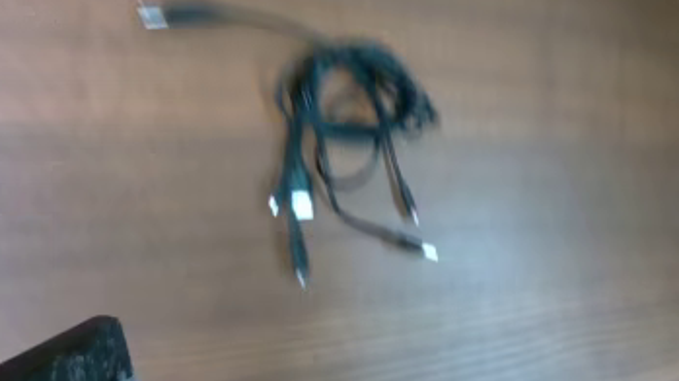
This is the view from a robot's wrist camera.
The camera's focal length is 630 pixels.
Query: Tell me the distance from the viewpoint to the spot at 191,315.
Options: 40 cm | 64 cm | 26 cm
Result: 40 cm
Query: Would you say the spot at 207,265 sits under 66 cm away from the camera?
Options: No | Yes
Result: Yes
Query: Report the depth value at the spot at 228,152.
Options: 167 cm | 84 cm | 42 cm | 21 cm
Result: 42 cm
Query: At what distance from the camera does the spot at 499,35 appear?
Options: 37 cm | 53 cm
Result: 53 cm
Query: hey which is further back, the spot at 401,238 or the spot at 84,348
Options: the spot at 84,348 | the spot at 401,238
Result: the spot at 401,238
Query: Estimate depth: the spot at 104,296.
Options: 23 cm | 107 cm | 64 cm | 39 cm
Result: 39 cm
